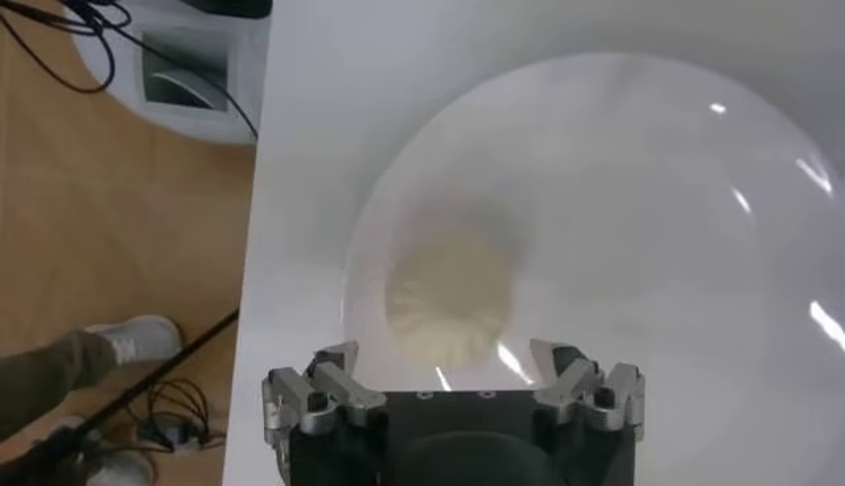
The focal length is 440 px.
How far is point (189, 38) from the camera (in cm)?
80.7
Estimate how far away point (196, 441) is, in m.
1.108
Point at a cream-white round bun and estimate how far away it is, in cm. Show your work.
Position in the image: (449, 297)
Opposite edges: (396, 333), (507, 268)
Span in the image = √((507 − 396)² + (333 − 268)²) = 129 px
Real span ≈ 8.2 cm
Distance = focal length × real span / span in the image = 440 × 8.2 / 129 = 28.0 cm
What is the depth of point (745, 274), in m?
0.262
